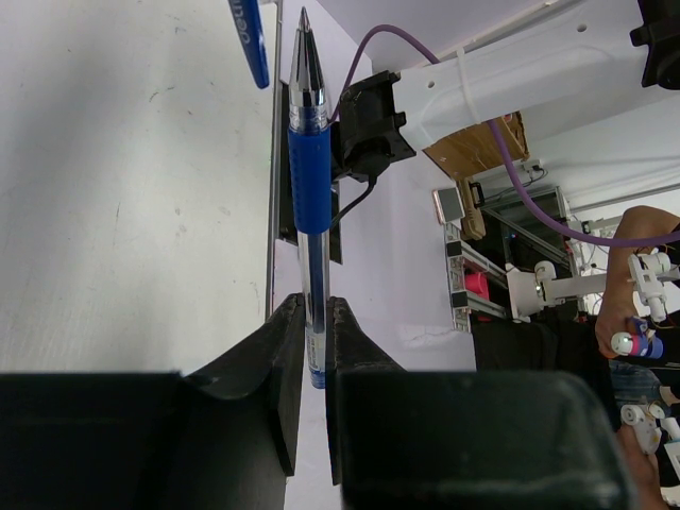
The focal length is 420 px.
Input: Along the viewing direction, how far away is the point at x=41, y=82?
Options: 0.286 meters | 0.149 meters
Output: 0.286 meters
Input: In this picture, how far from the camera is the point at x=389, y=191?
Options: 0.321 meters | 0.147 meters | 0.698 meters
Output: 0.698 meters
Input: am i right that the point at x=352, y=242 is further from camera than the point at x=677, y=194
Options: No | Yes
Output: No
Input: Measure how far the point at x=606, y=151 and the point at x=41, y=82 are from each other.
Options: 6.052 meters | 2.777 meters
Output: 2.777 meters
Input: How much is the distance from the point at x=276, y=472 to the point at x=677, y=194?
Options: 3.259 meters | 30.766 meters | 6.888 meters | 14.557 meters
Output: 3.259 meters
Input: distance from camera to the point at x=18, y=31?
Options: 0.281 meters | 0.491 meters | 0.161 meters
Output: 0.281 meters
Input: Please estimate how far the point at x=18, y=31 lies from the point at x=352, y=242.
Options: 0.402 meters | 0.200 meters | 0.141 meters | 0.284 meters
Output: 0.402 meters
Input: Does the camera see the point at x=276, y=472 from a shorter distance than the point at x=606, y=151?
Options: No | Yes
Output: Yes
